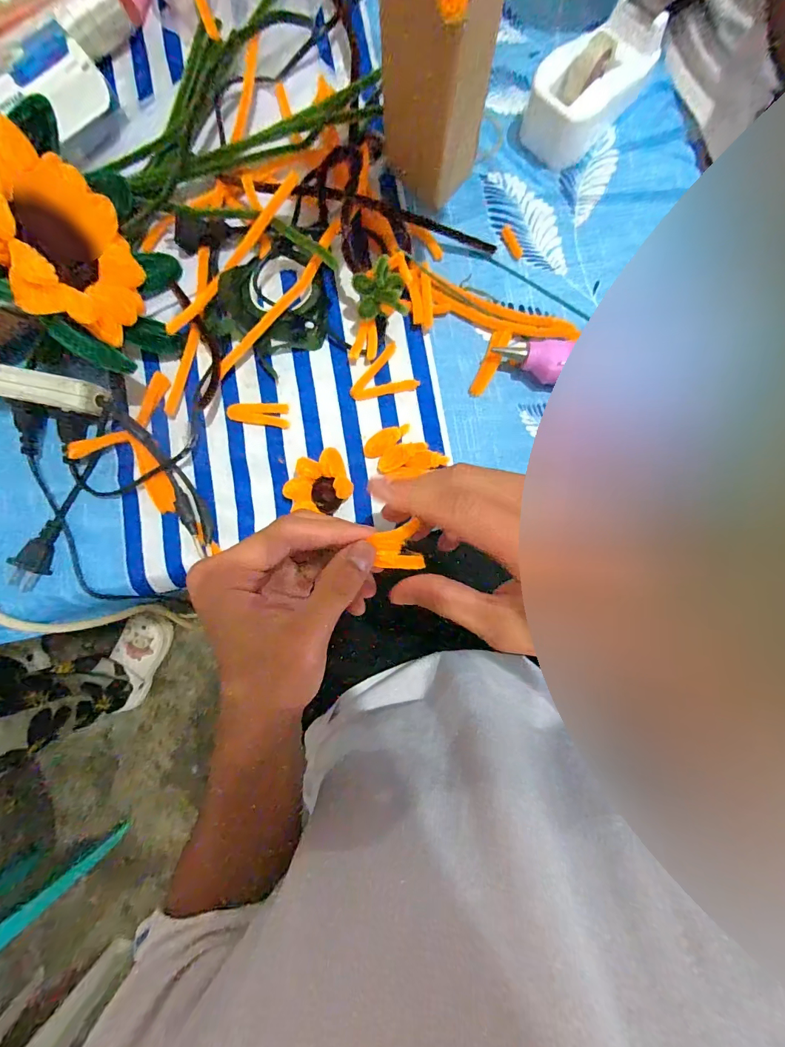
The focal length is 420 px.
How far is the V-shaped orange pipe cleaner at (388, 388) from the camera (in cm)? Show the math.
Opposite edges: (394, 341), (355, 400)
True size ≈ 5.5 cm
Size in the image = sqrt((394 - 355)^2 + (400 - 341)^2) = 71 px
Distance from the camera = focal length * true size / size in the image = 420 * 5.5 / 71 = 32.5 cm
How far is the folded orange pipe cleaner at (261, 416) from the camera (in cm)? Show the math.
Opposite edges: (226, 410), (287, 419)
True size ≈ 4.9 cm
Size in the image = sqrt((287 - 226)^2 + (419 - 410)^2) = 62 px
Distance from the camera = focal length * true size / size in the image = 420 * 4.9 / 62 = 33.2 cm
